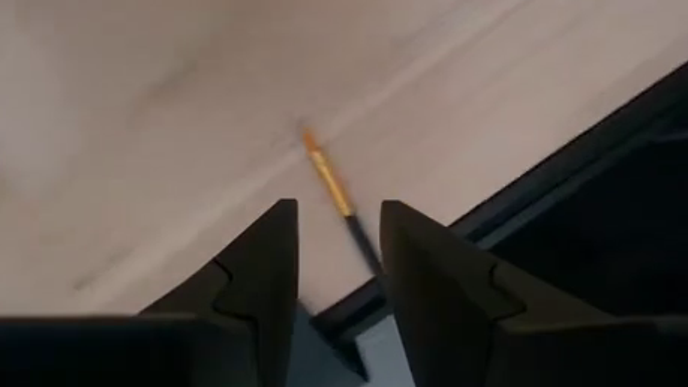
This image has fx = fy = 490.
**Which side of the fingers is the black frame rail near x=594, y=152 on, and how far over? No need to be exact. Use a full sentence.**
The lateral shift required before the jaws line up with the black frame rail near x=594, y=152 is 97 mm right.

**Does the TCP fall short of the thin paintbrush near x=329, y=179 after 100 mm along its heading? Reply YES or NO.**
NO

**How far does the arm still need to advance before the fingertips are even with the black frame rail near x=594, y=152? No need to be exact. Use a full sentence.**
The black frame rail near x=594, y=152 lies ahead of the gripper tips, along the gripper axis, by 67 mm.

